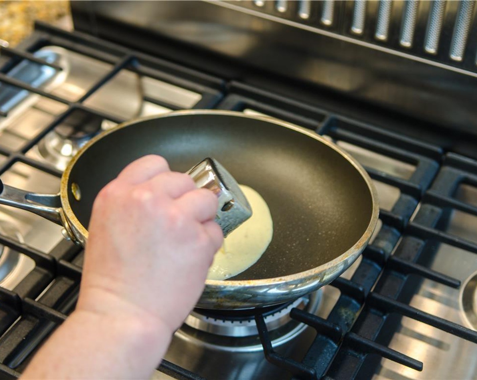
What's the real length of the burner ring at pixel (249, 321), longest dimension? Roughly 4.4 inches.
